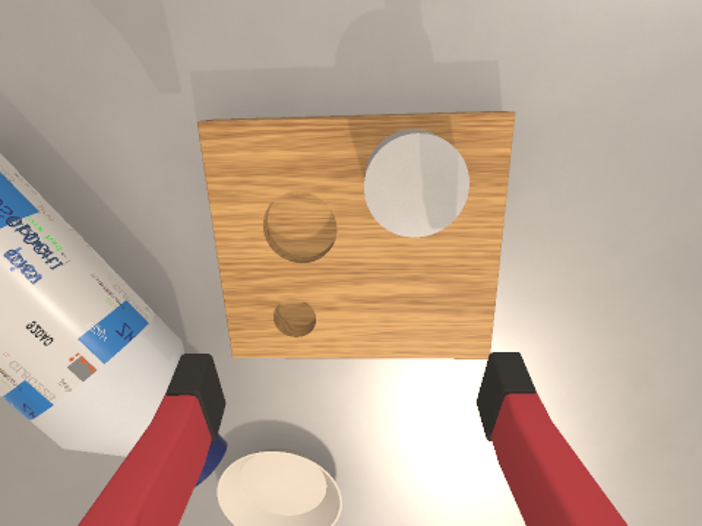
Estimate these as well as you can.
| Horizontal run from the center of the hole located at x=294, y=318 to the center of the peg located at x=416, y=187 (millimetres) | 89 |
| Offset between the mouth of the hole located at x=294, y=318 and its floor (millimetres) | 12 |
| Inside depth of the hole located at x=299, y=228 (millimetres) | 9 |
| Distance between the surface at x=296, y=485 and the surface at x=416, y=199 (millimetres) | 213 |
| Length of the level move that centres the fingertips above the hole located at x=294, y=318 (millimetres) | 37 |
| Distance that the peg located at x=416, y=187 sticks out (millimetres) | 23 |
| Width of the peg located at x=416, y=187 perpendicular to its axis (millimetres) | 40 |
